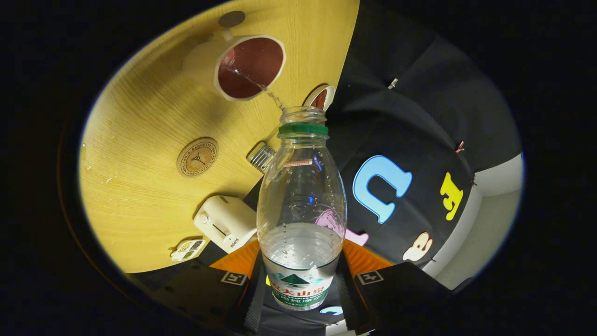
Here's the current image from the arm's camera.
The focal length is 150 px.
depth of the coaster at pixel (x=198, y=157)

Approximately 24.3 cm.

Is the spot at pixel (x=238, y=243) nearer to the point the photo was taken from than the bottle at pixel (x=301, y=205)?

No

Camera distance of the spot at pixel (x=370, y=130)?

I'd estimate 72.8 cm.

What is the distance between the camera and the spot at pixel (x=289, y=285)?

Estimated at 8.7 cm.

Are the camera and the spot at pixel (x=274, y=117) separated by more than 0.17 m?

Yes

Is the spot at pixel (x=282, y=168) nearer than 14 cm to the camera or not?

Yes

